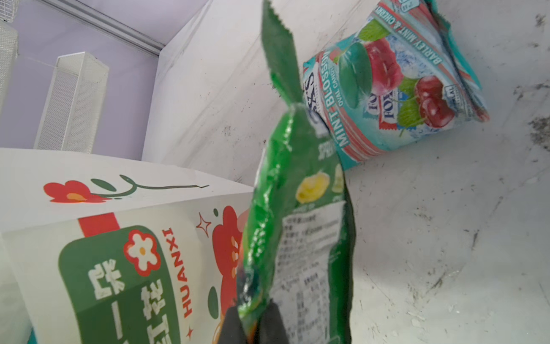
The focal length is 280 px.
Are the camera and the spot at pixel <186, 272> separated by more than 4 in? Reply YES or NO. YES
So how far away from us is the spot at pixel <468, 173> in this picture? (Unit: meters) 0.21 m
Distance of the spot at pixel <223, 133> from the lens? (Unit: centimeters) 45 cm
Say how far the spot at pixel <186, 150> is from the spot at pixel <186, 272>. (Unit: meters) 0.38 m
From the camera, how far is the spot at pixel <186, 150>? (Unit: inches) 21 in
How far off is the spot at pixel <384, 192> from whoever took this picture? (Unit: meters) 0.25 m
